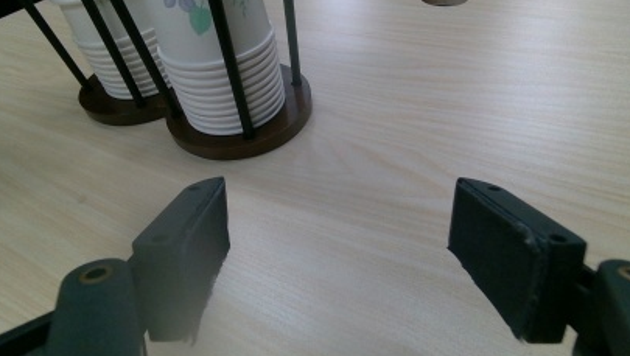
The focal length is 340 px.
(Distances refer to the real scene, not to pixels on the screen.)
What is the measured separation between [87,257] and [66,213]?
4.2 centimetres

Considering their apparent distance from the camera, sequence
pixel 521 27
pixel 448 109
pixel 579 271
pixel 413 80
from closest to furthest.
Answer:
pixel 579 271 < pixel 448 109 < pixel 413 80 < pixel 521 27

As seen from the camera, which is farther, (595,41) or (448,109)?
(595,41)

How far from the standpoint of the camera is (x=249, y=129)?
211 millimetres

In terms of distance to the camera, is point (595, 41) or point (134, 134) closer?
point (134, 134)

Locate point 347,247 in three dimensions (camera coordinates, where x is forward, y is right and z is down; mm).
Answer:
(172, 16, 35)

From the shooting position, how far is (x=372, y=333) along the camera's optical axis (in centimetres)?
14.4

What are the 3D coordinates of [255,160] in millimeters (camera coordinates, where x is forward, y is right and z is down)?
(220, -39, -11)

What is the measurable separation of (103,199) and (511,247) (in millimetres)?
221

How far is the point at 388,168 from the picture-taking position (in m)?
0.21

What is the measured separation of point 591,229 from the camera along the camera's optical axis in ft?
0.55

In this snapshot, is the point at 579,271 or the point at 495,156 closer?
the point at 579,271

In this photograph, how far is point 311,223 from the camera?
7.24 inches

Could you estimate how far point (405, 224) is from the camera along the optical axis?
7.02 inches

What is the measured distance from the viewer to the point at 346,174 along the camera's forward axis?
205 mm

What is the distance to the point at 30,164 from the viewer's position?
0.781 ft

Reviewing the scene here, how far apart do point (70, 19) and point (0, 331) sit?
19.1 cm

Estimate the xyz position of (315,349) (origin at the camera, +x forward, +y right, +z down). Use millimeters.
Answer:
(141, 0, 72)

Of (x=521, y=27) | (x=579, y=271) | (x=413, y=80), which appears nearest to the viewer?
(x=579, y=271)

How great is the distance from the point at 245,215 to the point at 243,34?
0.10m

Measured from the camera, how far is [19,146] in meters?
0.25

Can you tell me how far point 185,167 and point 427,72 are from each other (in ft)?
0.65
